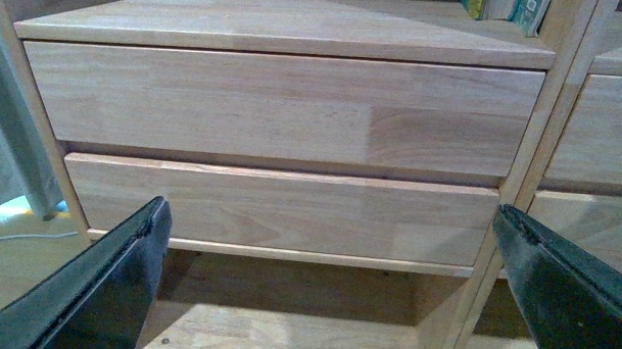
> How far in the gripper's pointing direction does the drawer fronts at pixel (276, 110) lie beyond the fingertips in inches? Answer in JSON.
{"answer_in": 12.6}
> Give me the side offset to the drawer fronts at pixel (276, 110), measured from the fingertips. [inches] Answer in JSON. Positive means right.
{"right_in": -1.1}
